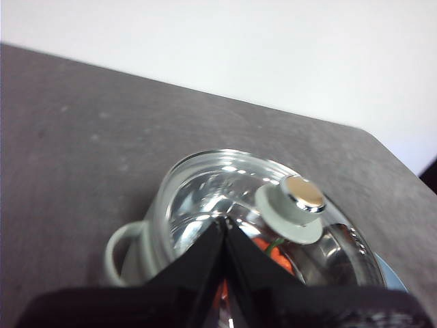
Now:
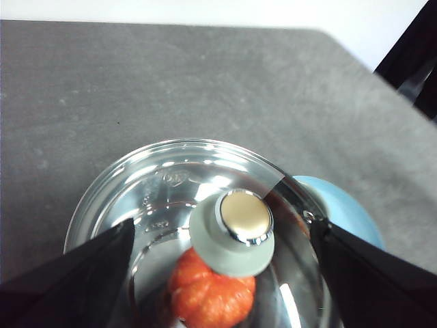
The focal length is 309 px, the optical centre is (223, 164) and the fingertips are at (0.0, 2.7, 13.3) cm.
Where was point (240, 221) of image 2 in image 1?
[299, 194]
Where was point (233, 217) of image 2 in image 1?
[294, 190]
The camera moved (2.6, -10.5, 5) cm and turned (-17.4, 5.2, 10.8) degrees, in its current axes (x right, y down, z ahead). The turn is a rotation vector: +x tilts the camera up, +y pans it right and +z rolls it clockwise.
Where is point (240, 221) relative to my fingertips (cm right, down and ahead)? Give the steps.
Same point in image 1: (299, 194)
Lens distortion: small
Without the rotation = (299, 194) rotated by (17.4, -5.2, -10.8) degrees = (267, 88)
Parallax in y = 88 − 221 = -133 px
Pixels from centre = 88 − 164 = -76 px
Depth = (focal length × move down − pixels from centre × move ahead) / parallax = (309 × (-10.5) − (-76) × 5) / (-133) = (-3244.5 − (-380)) / (-133) = -2864.5 / (-133) = 21.5 cm
Right of the camera = (x − centre x) × depth / focal length = (240 − 223) × 21.5 / 309 = 1.2 cm
Down from the camera = (y − centre y) × depth / focal length = (221 − 164) × 21.5 / 309 = 4.0 cm
From the fingertips = (right, down, depth) − fingertips = (1.2, 4.0, 21.5) − (0.0, 2.7, 13.3) = (1.2, 1.3, 8.2) cm
Between the fingers? no
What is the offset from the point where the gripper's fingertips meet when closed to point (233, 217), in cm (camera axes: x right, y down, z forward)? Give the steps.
Same point in image 1: (294, 190)
Lens distortion: small
Without the rotation = (294, 190) rotated by (17.4, -5.2, -10.8) degrees = (261, 84)
Parallax in y = 84 − 217 = -133 px
Pixels from centre = 84 − 164 = -80 px
Depth = (focal length × move down − pixels from centre × move ahead) / parallax = (309 × (-10.5) − (-80) × 5) / (-133) = (-3244.5 − (-400)) / (-133) = -2844.5 / (-133) = 21.4 cm
Right of the camera = (x − centre x) × depth / focal length = (233 − 223) × 21.4 / 309 = 0.7 cm
Down from the camera = (y − centre y) × depth / focal length = (217 − 164) × 21.4 / 309 = 3.7 cm
From the fingertips = (right, down, depth) − fingertips = (0.7, 3.7, 21.4) − (0.0, 2.7, 13.3) = (0.7, 1.0, 8.1) cm
Between the fingers? no
